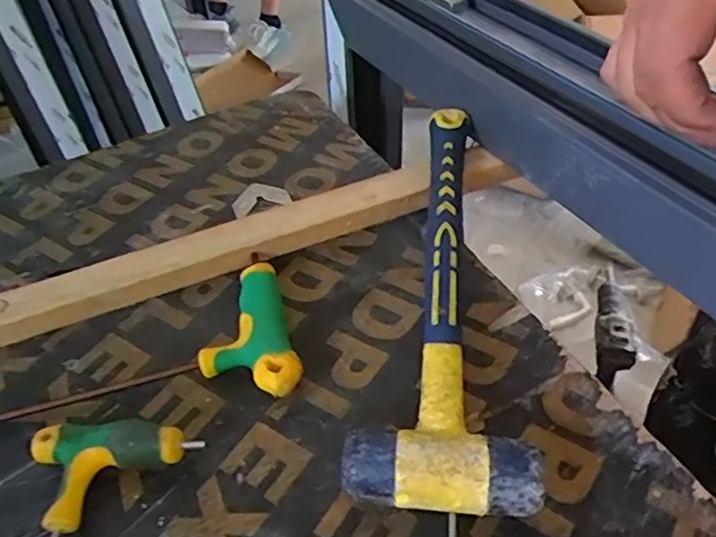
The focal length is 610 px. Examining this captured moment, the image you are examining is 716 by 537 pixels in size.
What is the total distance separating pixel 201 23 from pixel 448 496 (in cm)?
246.9

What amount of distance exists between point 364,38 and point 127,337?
338 mm

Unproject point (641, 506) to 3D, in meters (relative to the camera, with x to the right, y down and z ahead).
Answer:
(0.114, 0.096, 0.250)

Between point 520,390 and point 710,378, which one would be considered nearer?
point 520,390

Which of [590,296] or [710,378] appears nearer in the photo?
[710,378]

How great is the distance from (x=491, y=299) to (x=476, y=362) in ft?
0.15

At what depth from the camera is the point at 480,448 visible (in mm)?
238

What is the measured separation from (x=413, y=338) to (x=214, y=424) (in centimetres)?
10.8

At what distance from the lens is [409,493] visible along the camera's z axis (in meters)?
0.23

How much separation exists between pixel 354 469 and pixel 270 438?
0.180ft

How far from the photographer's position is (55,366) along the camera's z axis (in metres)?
0.32

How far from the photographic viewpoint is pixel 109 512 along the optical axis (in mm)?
258

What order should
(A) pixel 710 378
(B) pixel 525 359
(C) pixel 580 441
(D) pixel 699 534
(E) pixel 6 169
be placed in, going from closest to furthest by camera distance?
(D) pixel 699 534 → (C) pixel 580 441 → (B) pixel 525 359 → (A) pixel 710 378 → (E) pixel 6 169

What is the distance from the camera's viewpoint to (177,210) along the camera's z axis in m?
0.40

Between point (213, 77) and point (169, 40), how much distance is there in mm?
1311

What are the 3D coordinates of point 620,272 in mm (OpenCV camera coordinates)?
(621, 9, 1467)

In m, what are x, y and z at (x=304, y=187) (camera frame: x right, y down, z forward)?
(-0.037, -0.055, 0.415)

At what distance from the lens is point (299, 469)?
26.8 centimetres

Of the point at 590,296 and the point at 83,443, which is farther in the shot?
the point at 590,296

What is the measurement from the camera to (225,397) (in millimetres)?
297

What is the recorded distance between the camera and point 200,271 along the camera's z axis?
34.9 cm

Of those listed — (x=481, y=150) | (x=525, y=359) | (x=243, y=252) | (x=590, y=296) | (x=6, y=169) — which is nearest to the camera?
(x=525, y=359)

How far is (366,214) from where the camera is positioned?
0.37 metres
